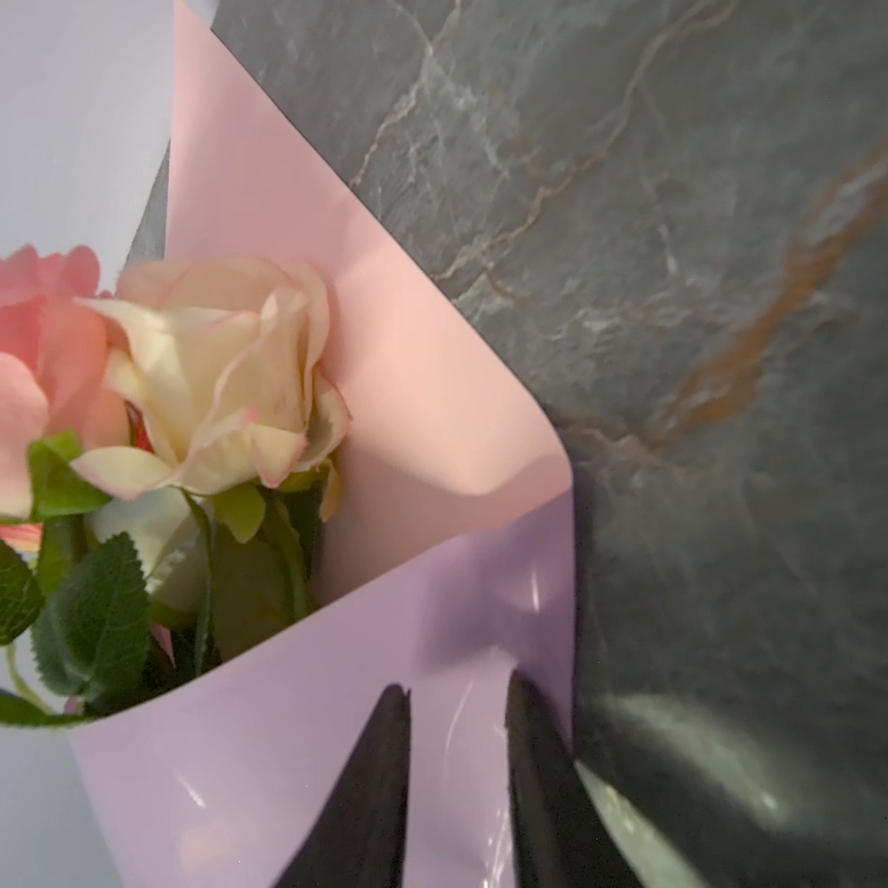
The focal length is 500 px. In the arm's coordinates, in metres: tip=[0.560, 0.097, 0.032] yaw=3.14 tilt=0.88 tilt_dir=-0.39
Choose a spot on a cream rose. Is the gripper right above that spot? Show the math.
Cream rose: at (214, 385)
Going straight down, the gripper lands at: (476, 696)
Error right in the picture ≈ -0.050 m
Error up in the picture ≈ 0.056 m
Picture right, in the arm's axes = (cos(yaw), sin(yaw)) = (cos(3.14), sin(3.14)) = (-1.000, 0.002)
Picture up, in the arm's axes = (-sin(yaw), cos(yaw)) = (-0.002, -1.000)
Move = error right · picture right + error up · picture up = -0.050 · (-1.000, 0.002) + 0.056 · (-0.002, -1.000) = (0.050, -0.056) m
Goal = tip + move = (0.560, 0.097) + (0.050, -0.056) = (0.610, 0.041) m
Length of the move = √(0.050² + (-0.056)²) = 0.075 m
Lined up (within 0.02 m)? 0.075 ≥ 0.02, so no
